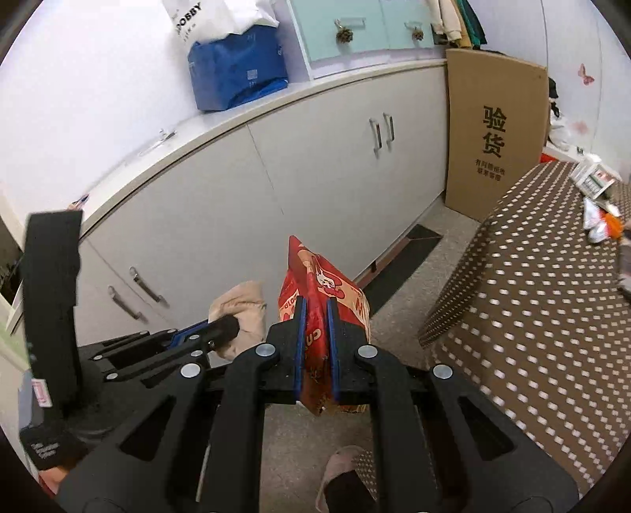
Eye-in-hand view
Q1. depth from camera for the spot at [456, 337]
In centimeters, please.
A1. 14.2 cm

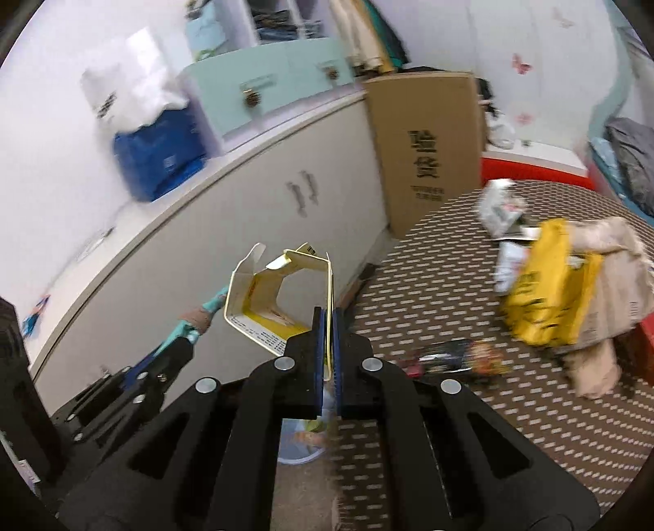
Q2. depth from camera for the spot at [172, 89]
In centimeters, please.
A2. 45.3 cm

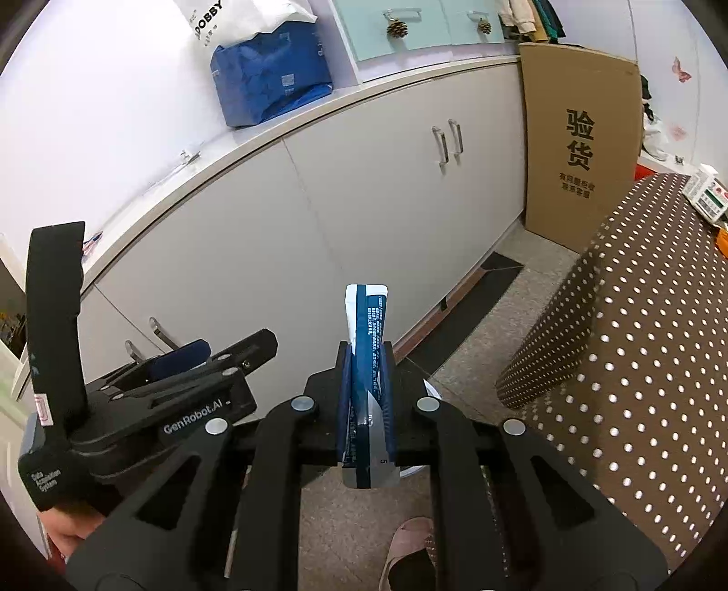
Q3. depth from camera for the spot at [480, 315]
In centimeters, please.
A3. 91.8 cm

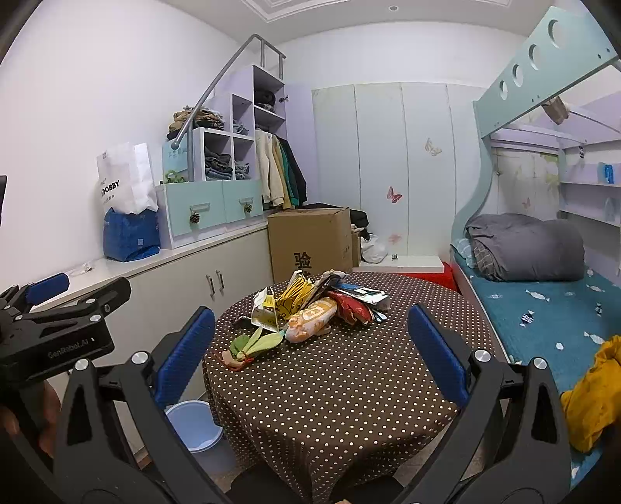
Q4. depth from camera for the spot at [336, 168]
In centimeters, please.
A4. 192.0 cm

